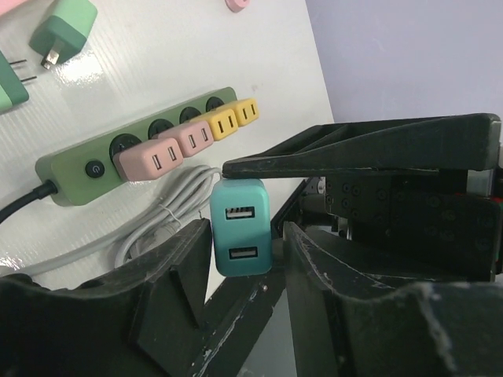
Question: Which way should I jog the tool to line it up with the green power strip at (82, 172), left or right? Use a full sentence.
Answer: In this image, the green power strip at (82, 172) sits on the gripper's left.

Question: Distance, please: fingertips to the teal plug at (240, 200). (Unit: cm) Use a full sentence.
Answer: The teal plug at (240, 200) is located 2.2 centimetres from the end effector's fingertips.

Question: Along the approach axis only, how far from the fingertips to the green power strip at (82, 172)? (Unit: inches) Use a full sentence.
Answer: Moving straight along its axis, the tool tip reaches the level of the green power strip at (82, 172) after 3.4 inches.

